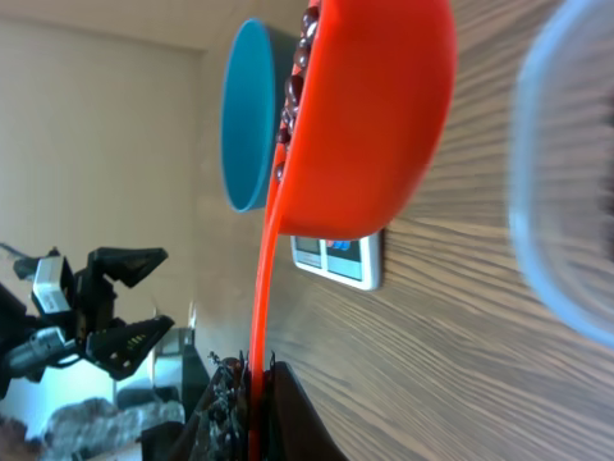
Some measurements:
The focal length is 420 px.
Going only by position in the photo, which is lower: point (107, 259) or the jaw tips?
The jaw tips.
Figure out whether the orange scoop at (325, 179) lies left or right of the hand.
Right.
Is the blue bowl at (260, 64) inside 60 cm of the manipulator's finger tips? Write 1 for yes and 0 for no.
1
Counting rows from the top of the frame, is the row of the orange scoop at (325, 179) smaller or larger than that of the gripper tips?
Smaller.
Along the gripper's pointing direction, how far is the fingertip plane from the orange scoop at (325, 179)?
1.9 cm.
